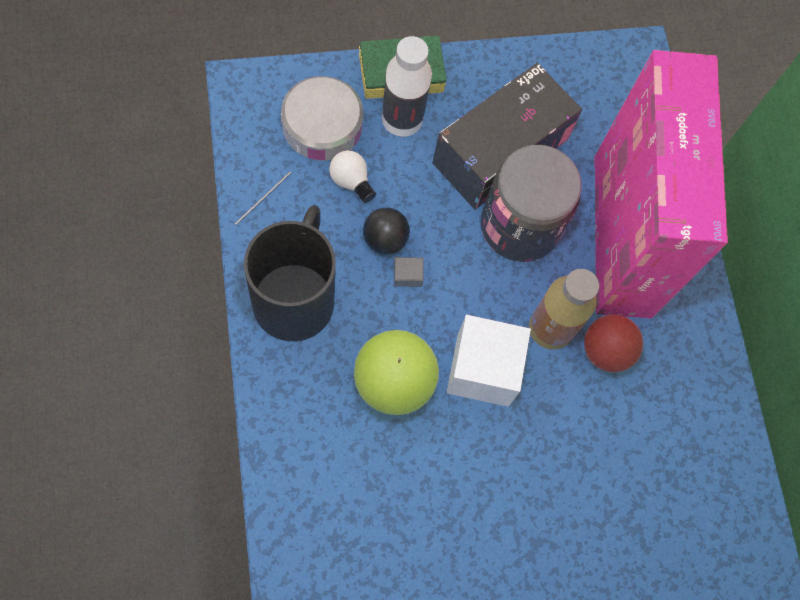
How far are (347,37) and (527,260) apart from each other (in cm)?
106.0

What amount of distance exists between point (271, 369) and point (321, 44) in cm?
111.1

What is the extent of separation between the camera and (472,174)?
1003 millimetres

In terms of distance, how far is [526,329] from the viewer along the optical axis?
950 millimetres

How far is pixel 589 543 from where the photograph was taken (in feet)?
3.12

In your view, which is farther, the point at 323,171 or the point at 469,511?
the point at 323,171

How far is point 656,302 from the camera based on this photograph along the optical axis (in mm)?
983

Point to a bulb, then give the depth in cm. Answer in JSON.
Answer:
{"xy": [352, 174], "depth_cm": 102.2}

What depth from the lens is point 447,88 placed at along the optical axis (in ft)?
3.61

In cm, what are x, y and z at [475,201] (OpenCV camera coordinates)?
(7.8, -10.1, 103.9)

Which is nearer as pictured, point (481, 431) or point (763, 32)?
point (481, 431)

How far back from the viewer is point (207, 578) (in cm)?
160.8

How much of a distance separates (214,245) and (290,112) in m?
0.79

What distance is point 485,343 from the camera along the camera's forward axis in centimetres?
94.3

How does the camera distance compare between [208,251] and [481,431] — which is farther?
[208,251]

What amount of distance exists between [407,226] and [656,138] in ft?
0.86

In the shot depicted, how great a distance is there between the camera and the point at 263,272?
3.266ft

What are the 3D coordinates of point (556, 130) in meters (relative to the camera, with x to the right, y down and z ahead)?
(0.159, -0.172, 1.023)
